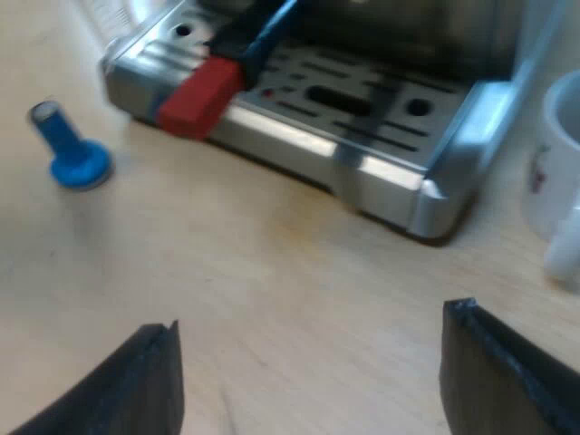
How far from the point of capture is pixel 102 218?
0.45m

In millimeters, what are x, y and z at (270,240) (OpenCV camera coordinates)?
(-21, 10, 420)

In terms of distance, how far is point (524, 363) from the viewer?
8.4 cm

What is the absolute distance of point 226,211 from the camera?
441 millimetres

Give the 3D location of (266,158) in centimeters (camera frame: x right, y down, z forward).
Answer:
(-2.5, -5.4, 43.2)

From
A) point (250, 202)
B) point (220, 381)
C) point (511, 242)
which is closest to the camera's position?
point (220, 381)

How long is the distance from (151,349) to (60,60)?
1.848 feet

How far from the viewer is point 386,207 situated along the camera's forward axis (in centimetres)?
39.0

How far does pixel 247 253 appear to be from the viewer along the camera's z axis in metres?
0.42

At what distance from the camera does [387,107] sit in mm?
405

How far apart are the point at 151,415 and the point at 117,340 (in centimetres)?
31.2

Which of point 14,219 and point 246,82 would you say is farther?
point 14,219

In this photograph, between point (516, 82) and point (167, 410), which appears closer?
point (167, 410)

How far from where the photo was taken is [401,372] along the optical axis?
35.2 cm

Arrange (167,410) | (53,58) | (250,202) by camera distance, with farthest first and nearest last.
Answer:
(53,58)
(250,202)
(167,410)

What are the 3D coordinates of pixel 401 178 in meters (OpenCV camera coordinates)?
(0.069, -0.033, 0.370)

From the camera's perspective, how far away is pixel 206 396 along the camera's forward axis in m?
0.36

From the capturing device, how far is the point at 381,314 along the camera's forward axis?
1.232 ft

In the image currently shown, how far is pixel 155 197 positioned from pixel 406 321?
227mm

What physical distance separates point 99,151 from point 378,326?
27.6 centimetres

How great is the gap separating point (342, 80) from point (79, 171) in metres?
0.23

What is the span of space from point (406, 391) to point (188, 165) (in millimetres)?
257

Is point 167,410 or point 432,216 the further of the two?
point 432,216
